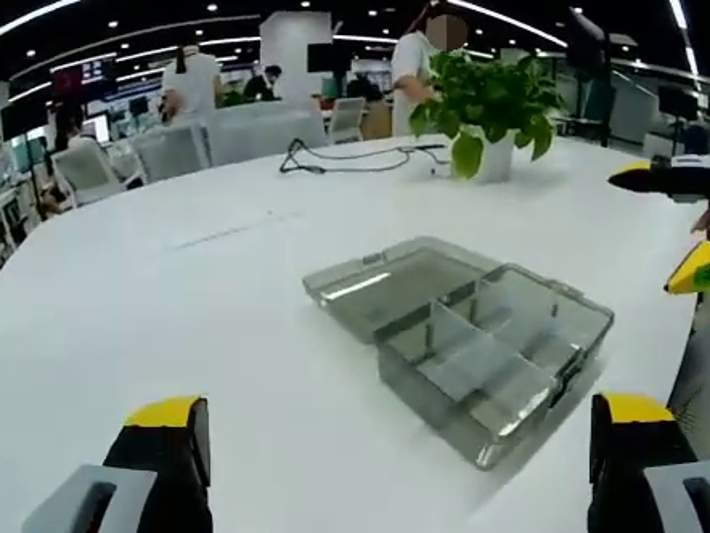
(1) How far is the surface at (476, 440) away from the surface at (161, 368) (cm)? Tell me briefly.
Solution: Looks like 25.7 centimetres.
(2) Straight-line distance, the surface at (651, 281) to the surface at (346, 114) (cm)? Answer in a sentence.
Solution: My estimate is 290.6 centimetres.
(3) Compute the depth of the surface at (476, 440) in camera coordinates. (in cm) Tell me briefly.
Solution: Approximately 15.8 centimetres.
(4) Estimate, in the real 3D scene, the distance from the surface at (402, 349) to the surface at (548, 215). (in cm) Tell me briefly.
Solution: About 42.9 centimetres, straight-line.
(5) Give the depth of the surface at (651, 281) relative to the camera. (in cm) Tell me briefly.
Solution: Around 31.2 centimetres.
